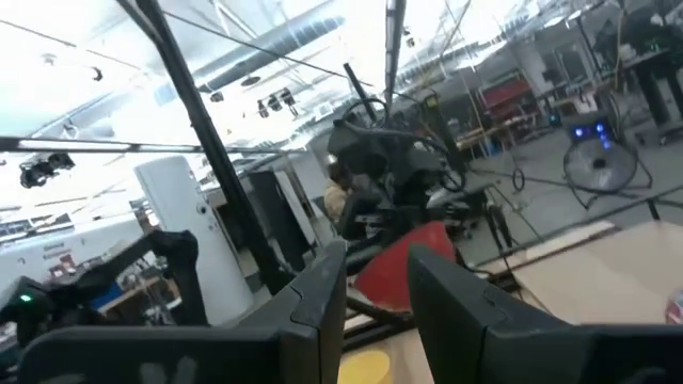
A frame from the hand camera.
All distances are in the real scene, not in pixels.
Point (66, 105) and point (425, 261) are 14.0ft apart.
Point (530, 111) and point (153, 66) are 13.4ft apart.
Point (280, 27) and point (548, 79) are 9.9ft apart.
